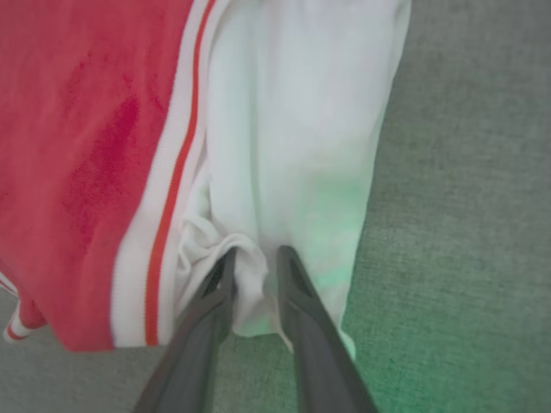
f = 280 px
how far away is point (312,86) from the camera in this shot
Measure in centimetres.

Approximately 8.9 cm.

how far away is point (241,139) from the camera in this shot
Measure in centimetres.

Approximately 9.0 cm.

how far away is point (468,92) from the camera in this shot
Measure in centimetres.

Approximately 9.2 cm.

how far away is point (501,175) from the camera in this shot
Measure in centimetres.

Approximately 8.9 cm.

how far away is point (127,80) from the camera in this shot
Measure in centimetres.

Approximately 10.5 cm.

